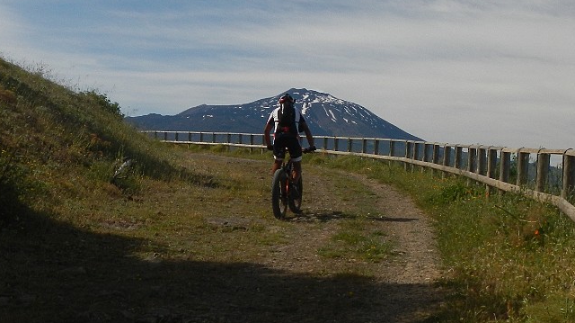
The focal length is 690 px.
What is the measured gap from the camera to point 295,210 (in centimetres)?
1211

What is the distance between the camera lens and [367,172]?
2430 centimetres

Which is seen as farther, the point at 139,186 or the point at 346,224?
the point at 139,186

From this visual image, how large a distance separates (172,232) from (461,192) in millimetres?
6751

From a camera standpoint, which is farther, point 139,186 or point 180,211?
point 139,186

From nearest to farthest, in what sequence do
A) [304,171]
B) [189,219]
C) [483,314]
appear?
[483,314] → [189,219] → [304,171]

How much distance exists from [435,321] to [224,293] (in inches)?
83.9

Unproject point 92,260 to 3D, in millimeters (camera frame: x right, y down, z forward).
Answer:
(-2131, 1089, 7759)

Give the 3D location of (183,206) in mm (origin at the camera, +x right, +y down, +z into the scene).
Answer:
(-1836, 802, 12468)

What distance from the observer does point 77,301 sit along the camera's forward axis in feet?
20.0

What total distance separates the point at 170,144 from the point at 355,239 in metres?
31.2

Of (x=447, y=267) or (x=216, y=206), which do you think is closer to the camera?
(x=447, y=267)

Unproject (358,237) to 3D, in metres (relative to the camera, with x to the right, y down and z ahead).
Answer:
(1.01, 1.08, 9.84)

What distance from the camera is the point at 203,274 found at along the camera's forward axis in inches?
291

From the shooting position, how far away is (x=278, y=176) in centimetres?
1157

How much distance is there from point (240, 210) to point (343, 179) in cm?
882

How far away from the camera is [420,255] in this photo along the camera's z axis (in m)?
8.78

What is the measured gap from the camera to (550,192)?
9523mm

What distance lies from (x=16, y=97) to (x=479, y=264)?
14.2 metres

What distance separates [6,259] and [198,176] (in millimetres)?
10167

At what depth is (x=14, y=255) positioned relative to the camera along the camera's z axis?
7.46 metres

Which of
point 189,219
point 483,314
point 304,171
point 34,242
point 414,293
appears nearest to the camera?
point 483,314

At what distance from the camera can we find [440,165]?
1997 centimetres
